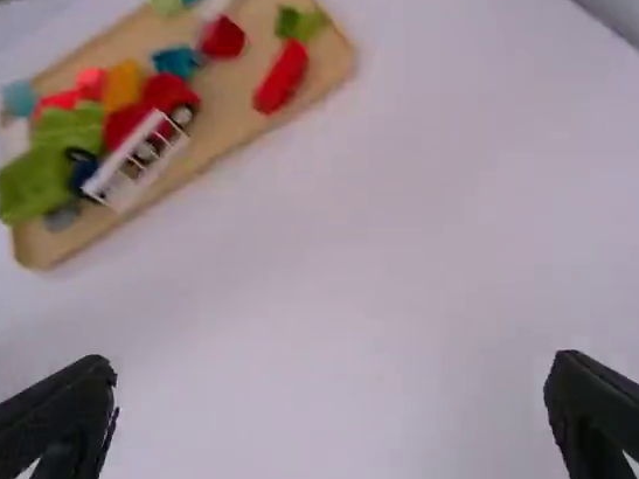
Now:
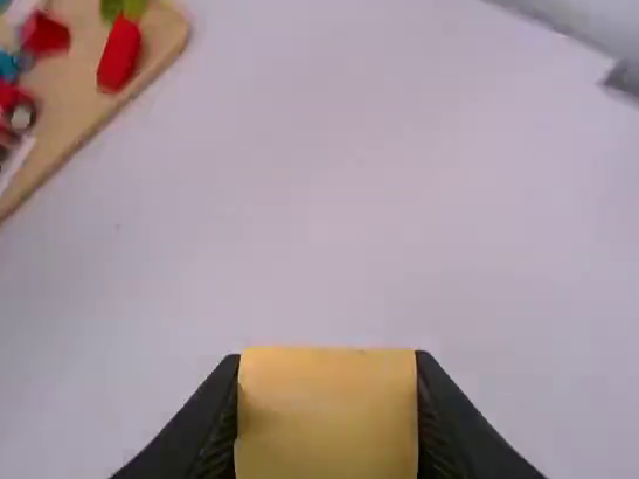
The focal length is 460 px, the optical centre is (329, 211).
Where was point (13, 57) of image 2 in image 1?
[193, 57]
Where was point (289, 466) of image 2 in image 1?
out of view
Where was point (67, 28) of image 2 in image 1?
[245, 35]
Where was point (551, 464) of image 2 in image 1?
out of view
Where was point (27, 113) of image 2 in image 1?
[189, 112]
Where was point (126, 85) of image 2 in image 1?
[279, 110]
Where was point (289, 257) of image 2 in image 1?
[386, 344]
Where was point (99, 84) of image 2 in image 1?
[256, 104]
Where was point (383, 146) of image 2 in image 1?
[525, 254]
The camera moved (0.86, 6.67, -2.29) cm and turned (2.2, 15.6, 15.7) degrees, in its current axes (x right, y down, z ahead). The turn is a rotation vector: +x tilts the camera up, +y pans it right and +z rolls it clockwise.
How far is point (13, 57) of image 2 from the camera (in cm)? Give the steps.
Same point in image 1: (193, 57)
Lens distortion: small
Corrected for the turn = (193, 57) rotated by (-2.2, -15.6, -15.7) degrees = (3, 122)
Parallax in y = 122 − 57 = 65 px
Pixels from centre = 122 − 211 = -89 px
Depth = (focal length × move down − pixels from centre × move ahead) / parallax = (460 × 6.67 − (-89) × (-2.29)) / 65 = (3068.2 − 203.81) / 65 = 2864.39 / 65 = 44.1 cm
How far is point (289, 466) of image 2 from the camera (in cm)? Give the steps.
Same point in image 1: out of view, so can't triangulate
Depth by eye ≈ 8.1 cm
